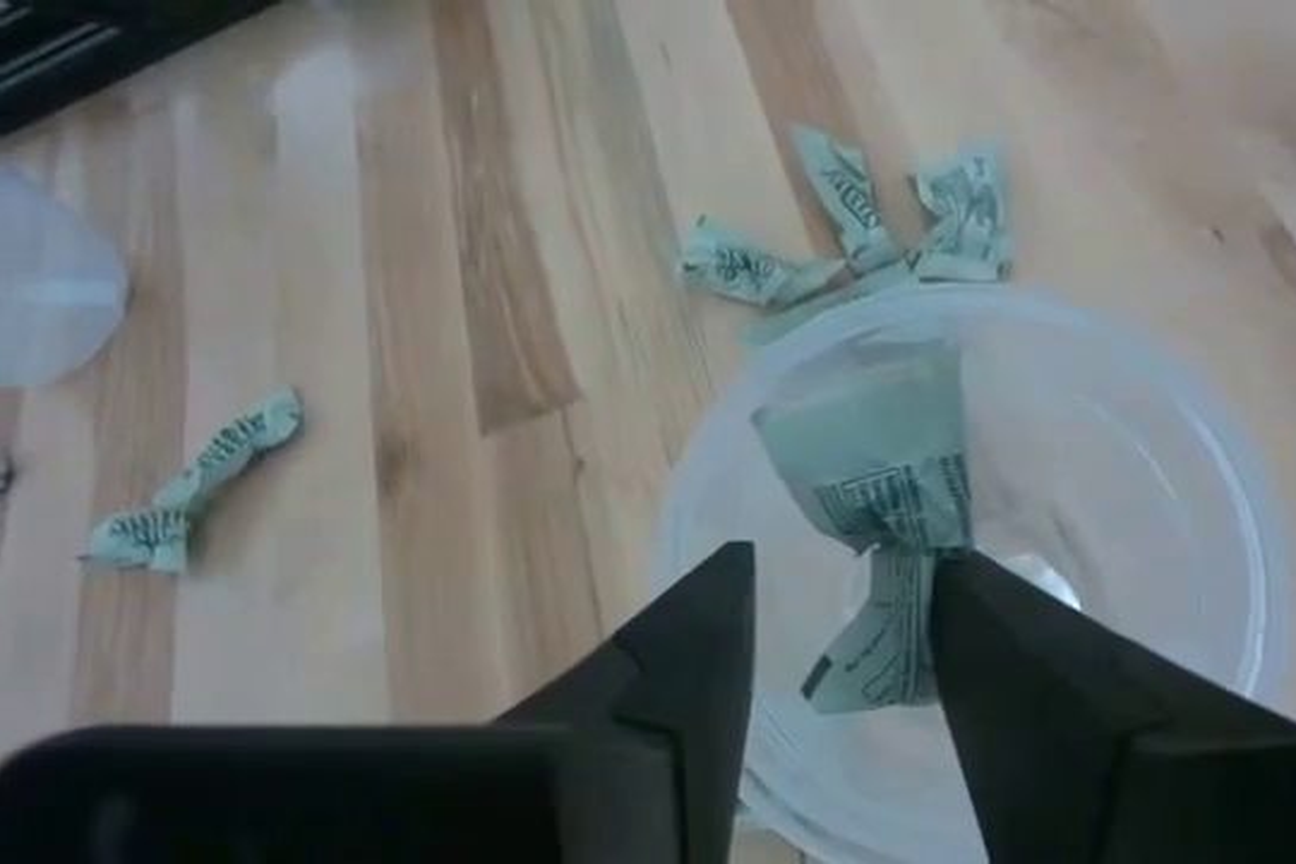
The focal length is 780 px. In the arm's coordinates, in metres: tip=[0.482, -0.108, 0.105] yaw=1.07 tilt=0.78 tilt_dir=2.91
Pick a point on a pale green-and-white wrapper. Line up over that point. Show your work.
Pale green-and-white wrapper: pixel (874, 493)
Going straight down, the gripper lands at: (910, 656)
Gap right in the image ≈ 0.005 m (measured parallel to the ground, though from here the point appears left of the landing spot)
Gap up in the image ≈ 0.010 m
Image right, in the arm's axes = (cos(yaw), sin(yaw)) = (cos(1.07), sin(1.07)) = (0.480, 0.877)
Image up, in the arm's axes = (-sin(yaw), cos(yaw)) = (-0.877, 0.480)
Move = gap right × image right + gap up × image up = 0.005 × (0.480, 0.877) + 0.010 × (-0.877, 0.480) = (-0.006, 0.009) m
Goal = tip + move = (0.482, -0.108) + (-0.006, 0.009) = (0.476, -0.099) m
Distance to move = √((-0.006)² + 0.009²) = 0.011 m
Lined up to begin with (within 0.02 m)? 0.011 < 0.02, so yes
